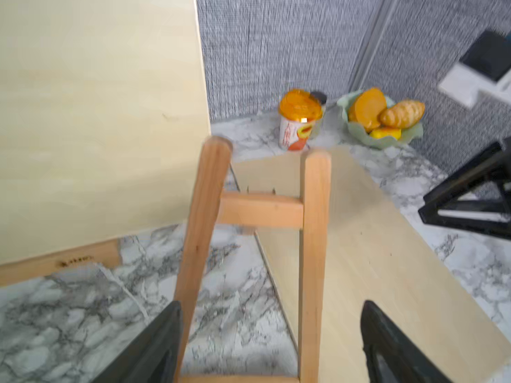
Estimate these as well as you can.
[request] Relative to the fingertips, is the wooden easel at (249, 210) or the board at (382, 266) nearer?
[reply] wooden easel
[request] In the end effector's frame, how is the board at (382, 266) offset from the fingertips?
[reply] 19.0 cm to the right / 20.2 cm down / 21.8 cm forward
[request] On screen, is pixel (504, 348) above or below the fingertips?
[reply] below
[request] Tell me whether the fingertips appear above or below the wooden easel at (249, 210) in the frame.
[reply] below
